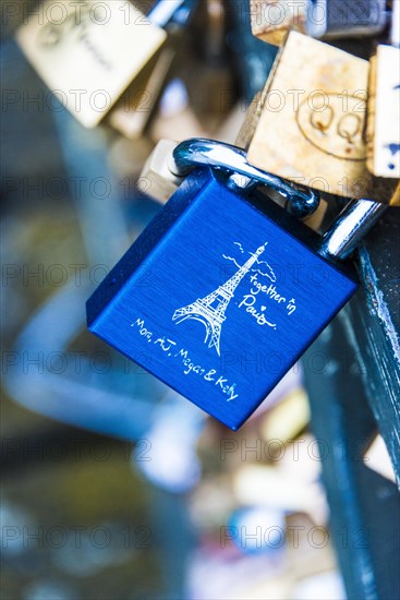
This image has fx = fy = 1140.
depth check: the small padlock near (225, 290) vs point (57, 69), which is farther Point (57, 69).
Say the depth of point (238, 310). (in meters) Approximately 0.24 meters.
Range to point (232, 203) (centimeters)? Approximately 24 centimeters.
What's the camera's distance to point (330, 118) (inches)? Approximately 8 inches.
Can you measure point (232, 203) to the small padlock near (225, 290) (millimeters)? Approximately 19 millimeters.
